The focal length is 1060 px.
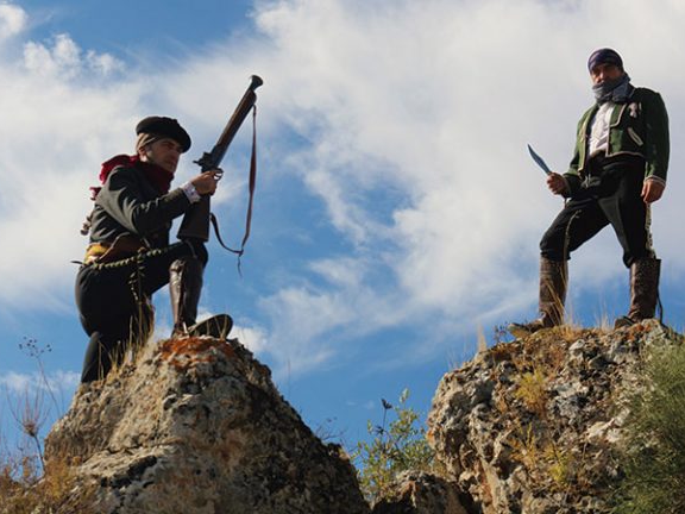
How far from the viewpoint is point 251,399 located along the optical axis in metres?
6.54

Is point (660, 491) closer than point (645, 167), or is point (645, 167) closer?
point (660, 491)

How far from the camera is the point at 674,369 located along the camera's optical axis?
6491mm

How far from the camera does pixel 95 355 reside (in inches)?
293

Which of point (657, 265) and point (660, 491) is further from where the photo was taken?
point (657, 265)

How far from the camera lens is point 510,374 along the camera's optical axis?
759cm

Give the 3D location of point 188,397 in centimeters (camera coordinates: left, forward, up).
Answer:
(93, 634, -85)

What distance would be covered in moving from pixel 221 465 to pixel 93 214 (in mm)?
2497

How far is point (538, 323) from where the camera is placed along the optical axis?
806 centimetres

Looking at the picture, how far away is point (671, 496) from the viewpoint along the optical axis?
612cm

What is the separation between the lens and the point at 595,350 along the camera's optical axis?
7.39 metres

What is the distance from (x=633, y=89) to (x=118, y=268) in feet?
13.7

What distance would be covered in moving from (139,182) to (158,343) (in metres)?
1.35

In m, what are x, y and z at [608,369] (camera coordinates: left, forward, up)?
(-1.81, 7.20, -0.76)

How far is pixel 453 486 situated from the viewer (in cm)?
724

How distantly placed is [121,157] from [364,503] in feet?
10.3

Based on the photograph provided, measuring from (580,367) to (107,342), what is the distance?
3329 mm

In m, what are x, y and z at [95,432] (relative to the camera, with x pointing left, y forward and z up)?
(1.59, 6.76, -1.13)

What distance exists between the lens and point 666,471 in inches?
245

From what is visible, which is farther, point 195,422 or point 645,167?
point 645,167

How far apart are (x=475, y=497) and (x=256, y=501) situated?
177cm
